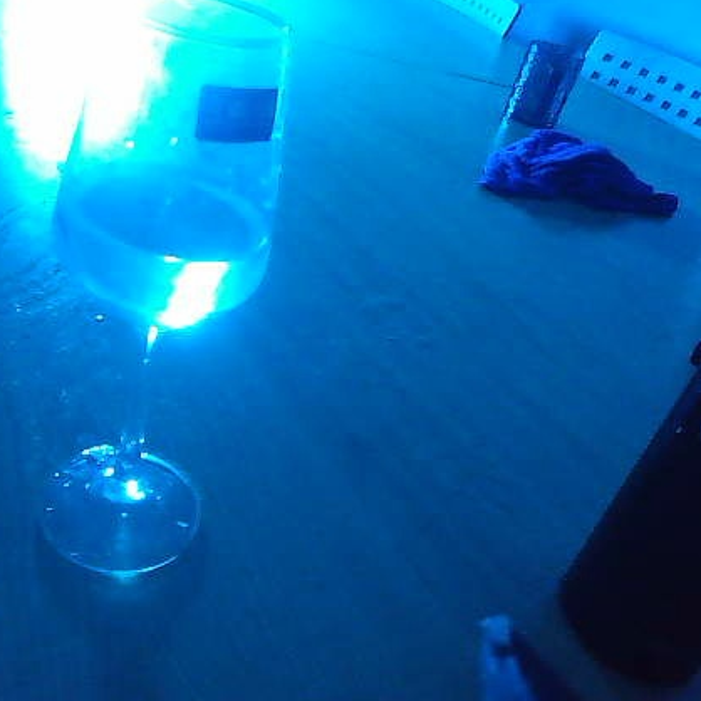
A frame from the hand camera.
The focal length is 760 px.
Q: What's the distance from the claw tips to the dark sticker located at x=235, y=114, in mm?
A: Roughly 160 millimeters.
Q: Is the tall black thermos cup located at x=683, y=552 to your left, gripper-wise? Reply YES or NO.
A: NO
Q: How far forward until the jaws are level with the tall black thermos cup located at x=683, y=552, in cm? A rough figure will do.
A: About 15 centimeters.
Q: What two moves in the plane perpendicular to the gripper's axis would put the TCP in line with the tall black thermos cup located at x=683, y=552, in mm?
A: 172 millimeters right; 140 millimeters down.
